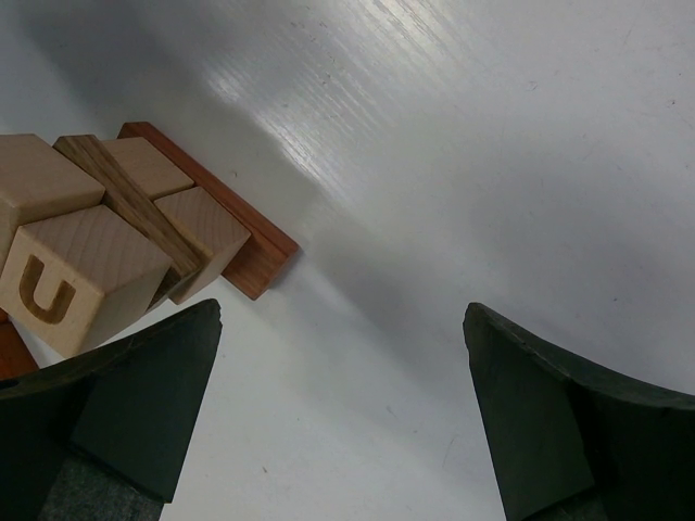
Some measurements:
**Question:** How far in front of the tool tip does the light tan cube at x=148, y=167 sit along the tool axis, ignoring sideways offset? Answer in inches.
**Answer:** 1.9 inches

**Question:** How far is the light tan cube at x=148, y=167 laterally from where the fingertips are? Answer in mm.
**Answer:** left: 75 millimetres

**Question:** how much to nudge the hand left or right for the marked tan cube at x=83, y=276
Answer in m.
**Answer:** left: 0.066 metres

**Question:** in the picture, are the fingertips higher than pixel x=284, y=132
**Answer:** no

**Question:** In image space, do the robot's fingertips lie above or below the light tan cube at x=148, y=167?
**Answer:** below

